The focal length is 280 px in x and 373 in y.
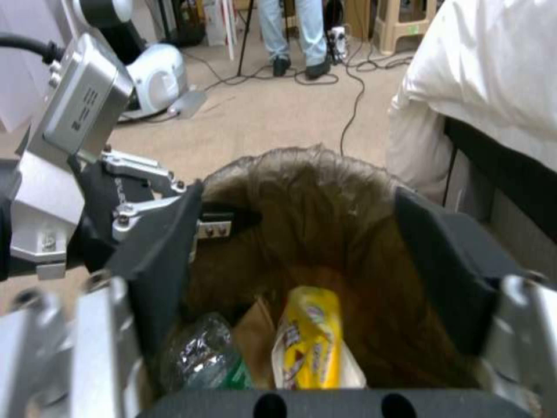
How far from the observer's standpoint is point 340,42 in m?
1.953

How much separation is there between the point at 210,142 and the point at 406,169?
86.7cm

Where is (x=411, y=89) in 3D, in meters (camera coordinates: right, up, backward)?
(0.326, 0.227, -0.701)

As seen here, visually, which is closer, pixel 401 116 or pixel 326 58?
pixel 401 116

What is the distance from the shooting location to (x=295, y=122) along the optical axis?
1.393 metres

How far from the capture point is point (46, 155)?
0.529 feet

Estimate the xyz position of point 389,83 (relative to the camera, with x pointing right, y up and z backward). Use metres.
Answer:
(0.622, 0.547, -1.613)

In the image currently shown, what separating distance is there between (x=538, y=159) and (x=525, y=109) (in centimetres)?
6.0

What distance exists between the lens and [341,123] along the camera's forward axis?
4.372 ft

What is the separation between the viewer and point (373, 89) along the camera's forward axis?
5.197 ft

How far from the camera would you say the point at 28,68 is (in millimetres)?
1948

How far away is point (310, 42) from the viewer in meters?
1.702

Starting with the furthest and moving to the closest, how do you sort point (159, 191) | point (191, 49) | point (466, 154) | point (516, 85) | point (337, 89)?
point (191, 49) → point (337, 89) → point (466, 154) → point (516, 85) → point (159, 191)

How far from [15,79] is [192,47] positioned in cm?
139.1

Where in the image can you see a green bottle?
(203,355)

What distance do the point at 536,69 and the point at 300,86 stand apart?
54.97 inches

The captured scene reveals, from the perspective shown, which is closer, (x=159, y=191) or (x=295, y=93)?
(x=159, y=191)

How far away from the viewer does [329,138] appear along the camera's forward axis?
124.5 centimetres
